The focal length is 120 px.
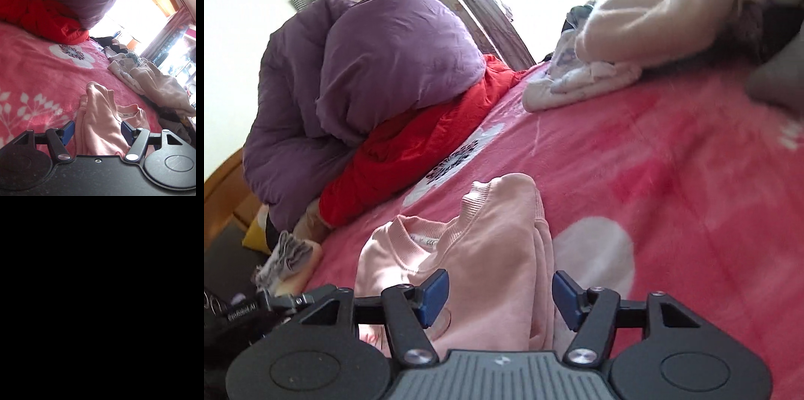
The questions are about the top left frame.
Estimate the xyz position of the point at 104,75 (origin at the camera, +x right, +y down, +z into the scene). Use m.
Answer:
(0.022, -0.082, 0.420)

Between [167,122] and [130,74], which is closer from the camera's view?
[167,122]

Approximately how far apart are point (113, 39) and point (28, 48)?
967mm

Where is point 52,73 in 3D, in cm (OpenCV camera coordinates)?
(-10.1, -5.3, 24.0)

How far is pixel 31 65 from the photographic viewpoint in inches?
8.21

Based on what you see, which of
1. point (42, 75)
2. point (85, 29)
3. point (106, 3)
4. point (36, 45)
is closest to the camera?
point (42, 75)

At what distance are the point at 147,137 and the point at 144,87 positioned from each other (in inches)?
18.69

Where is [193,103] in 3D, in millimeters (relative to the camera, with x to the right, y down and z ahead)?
(1424, 93, 1283)

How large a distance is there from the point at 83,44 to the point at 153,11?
325.3 centimetres

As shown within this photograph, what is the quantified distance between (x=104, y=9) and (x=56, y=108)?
1.628 feet

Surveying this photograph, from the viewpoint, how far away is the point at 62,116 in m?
0.188

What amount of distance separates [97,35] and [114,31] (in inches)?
21.66

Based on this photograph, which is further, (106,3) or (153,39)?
(153,39)

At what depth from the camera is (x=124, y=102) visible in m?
0.374

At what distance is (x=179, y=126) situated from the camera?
1.414 ft

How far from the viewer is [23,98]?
15.4cm

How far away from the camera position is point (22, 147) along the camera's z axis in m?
0.059

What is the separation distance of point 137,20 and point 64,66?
10.951 feet

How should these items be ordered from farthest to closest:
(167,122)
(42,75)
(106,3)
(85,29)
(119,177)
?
(85,29) > (167,122) > (106,3) > (42,75) > (119,177)

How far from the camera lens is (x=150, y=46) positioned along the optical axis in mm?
2001

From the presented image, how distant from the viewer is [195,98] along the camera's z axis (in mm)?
1325

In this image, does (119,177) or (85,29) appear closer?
(119,177)

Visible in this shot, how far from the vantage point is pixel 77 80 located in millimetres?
288
